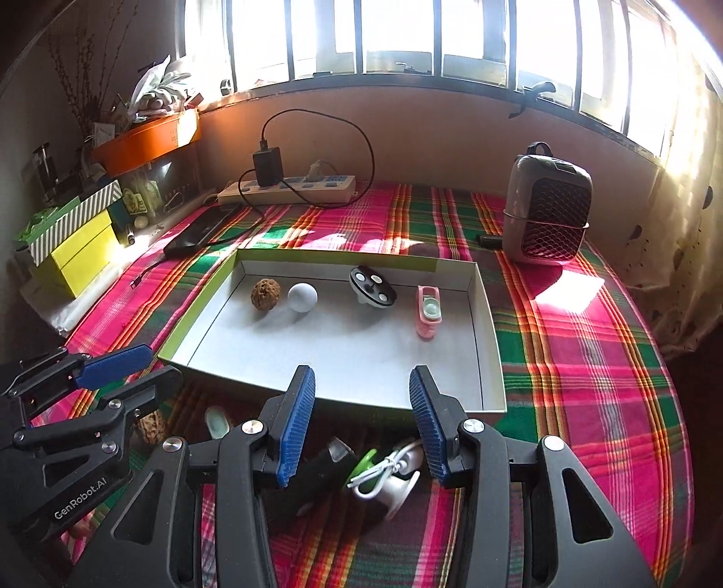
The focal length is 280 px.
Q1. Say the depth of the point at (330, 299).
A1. 25.9 cm

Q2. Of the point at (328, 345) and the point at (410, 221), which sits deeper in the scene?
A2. the point at (410, 221)

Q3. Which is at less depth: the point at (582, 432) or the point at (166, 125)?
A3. the point at (582, 432)

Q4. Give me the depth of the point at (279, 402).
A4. 9.4 cm

